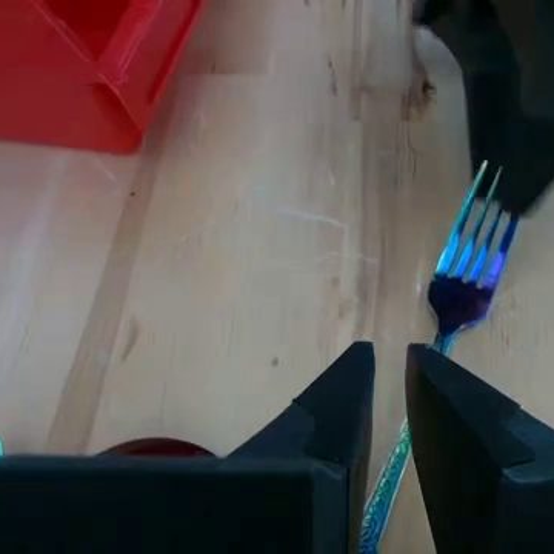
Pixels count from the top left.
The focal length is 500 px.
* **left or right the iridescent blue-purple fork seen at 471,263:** right
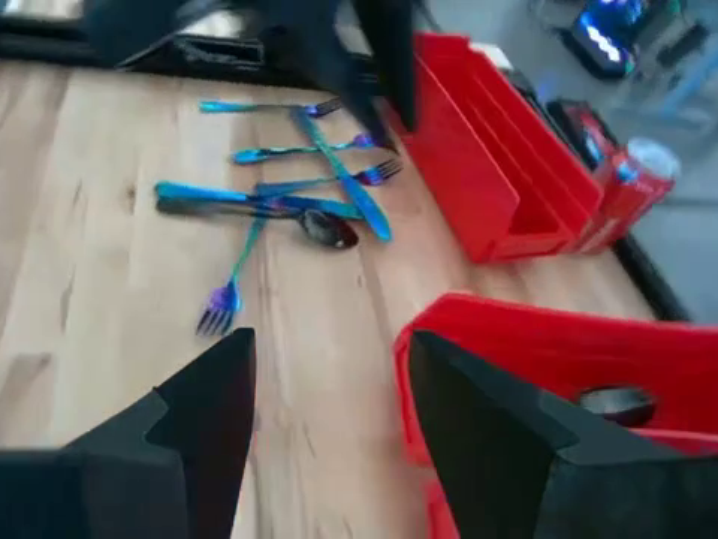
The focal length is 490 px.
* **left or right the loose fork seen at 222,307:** left
